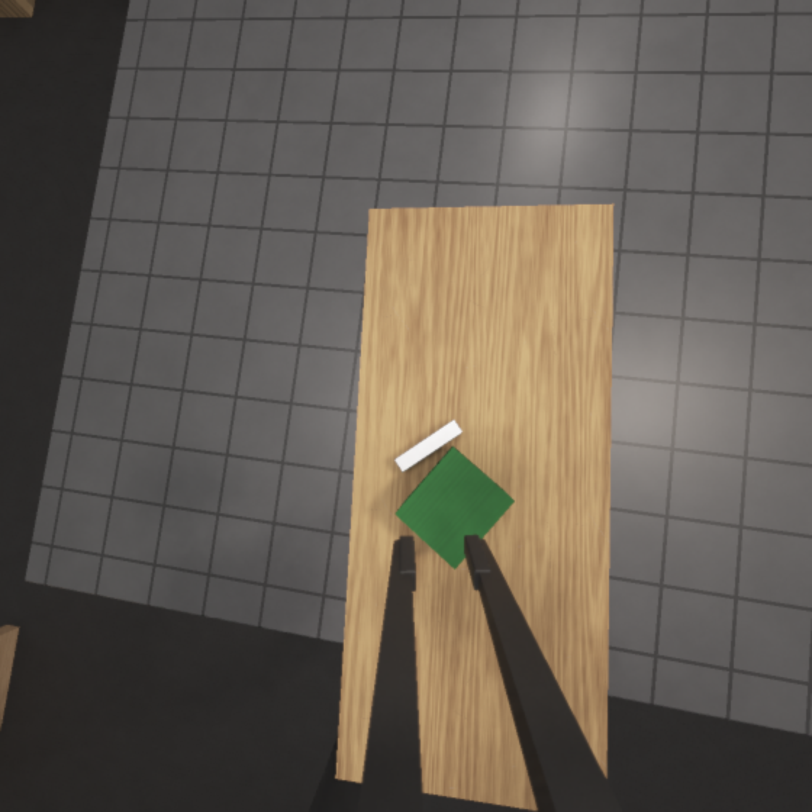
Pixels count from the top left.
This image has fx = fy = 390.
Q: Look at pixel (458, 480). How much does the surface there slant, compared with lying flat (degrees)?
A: Approx. 0°.
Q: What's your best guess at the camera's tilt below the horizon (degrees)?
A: Approx. 82°.
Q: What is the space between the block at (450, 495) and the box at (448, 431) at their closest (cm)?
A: Approx. 0.5 cm.
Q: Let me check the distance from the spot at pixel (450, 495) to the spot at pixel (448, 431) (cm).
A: Approx. 6.1 cm.
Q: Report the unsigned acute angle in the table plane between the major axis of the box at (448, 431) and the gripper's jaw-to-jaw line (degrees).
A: Approx. 33°.
